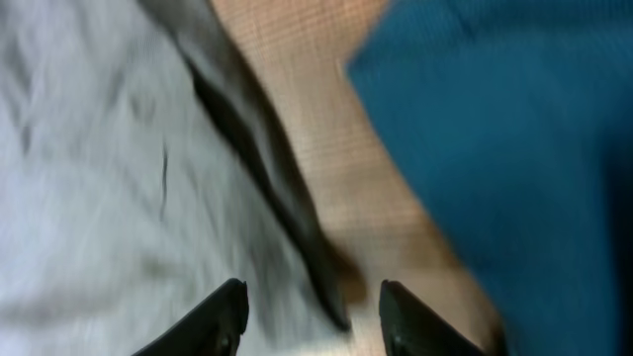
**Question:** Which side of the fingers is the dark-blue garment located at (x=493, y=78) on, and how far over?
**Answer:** Probably 4.2 cm right.

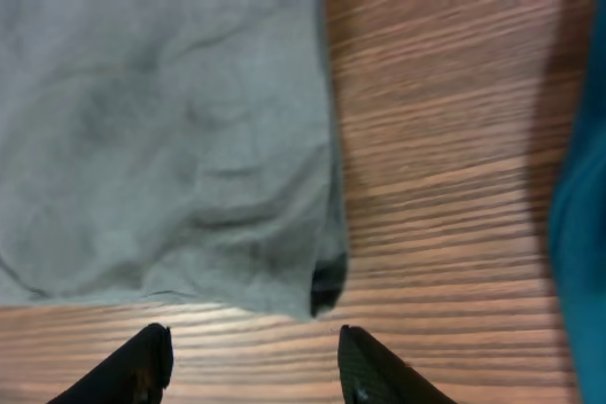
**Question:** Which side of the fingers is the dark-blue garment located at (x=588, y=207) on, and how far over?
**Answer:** Probably 10.9 cm right.

